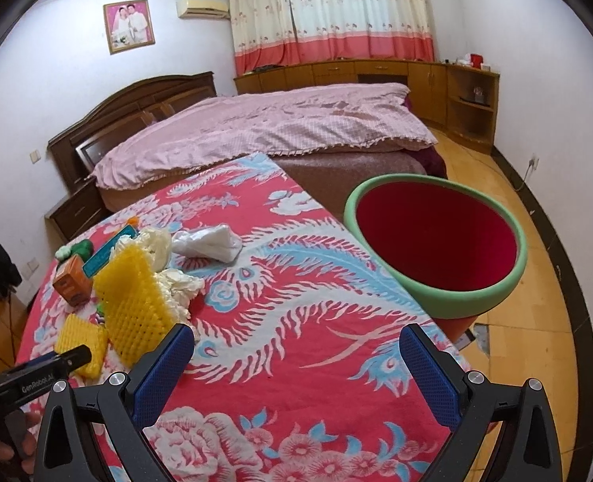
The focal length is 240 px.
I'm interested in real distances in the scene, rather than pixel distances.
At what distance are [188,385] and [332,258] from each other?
6.30 inches

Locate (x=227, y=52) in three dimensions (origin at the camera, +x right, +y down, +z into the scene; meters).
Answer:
(-0.960, -2.647, 2.554)

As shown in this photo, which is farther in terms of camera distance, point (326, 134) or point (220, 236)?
point (326, 134)

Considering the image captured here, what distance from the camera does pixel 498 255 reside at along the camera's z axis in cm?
26.1

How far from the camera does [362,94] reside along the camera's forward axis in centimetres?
123.5

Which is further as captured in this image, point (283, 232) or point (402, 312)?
point (283, 232)

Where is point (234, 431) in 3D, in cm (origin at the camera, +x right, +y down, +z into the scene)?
(-3.9, 11.8, 11.5)

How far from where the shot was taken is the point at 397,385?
0.399ft

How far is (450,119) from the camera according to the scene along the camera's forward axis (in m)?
1.893

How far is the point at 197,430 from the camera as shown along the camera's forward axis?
116 millimetres

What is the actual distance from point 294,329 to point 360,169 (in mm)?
580

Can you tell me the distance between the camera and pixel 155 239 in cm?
20.1

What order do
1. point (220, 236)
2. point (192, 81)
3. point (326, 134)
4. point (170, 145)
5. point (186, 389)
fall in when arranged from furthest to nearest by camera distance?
point (192, 81)
point (170, 145)
point (326, 134)
point (220, 236)
point (186, 389)

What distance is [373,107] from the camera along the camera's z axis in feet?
2.428

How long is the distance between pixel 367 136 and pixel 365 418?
2.222 feet

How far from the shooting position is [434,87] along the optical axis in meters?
1.905

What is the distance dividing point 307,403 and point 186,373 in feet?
0.307
